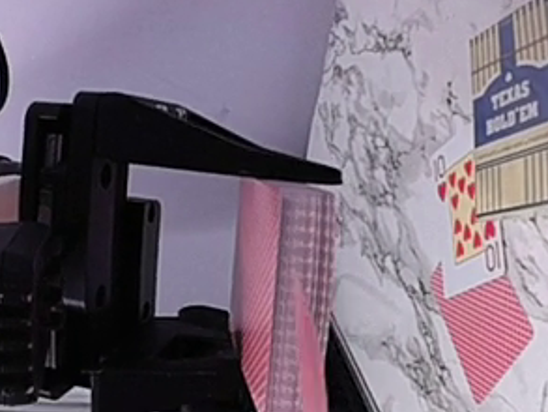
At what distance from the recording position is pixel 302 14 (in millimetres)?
616

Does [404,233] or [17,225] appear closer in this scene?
[17,225]

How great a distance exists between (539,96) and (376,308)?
0.234m

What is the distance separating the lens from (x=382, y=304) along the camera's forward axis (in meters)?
0.438

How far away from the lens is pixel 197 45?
61.5cm

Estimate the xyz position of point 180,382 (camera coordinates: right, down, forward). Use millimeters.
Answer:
(-31, 58, 206)

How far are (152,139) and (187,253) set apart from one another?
21.26 inches

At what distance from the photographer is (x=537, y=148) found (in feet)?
0.810

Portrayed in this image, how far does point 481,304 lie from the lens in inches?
12.41

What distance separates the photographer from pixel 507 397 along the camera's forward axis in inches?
11.21

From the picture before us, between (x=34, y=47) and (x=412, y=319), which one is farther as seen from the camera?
(x=34, y=47)

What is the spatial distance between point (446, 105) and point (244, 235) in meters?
0.193

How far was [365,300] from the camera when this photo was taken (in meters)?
0.467

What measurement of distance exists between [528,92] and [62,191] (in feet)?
0.616

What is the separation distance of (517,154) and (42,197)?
19.0 centimetres

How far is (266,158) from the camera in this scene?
203 millimetres

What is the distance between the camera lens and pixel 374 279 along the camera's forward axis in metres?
0.455

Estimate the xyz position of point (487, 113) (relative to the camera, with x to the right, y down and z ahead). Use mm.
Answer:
(98, -43, 286)

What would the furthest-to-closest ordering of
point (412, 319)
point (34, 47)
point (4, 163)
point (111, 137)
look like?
point (34, 47)
point (412, 319)
point (4, 163)
point (111, 137)

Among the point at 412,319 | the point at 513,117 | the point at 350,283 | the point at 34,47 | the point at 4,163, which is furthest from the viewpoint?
the point at 34,47

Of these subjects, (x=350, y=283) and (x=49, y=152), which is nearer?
(x=49, y=152)

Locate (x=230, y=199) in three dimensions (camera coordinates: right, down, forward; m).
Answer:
(-0.047, -0.007, 0.706)

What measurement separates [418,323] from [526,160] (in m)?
0.160
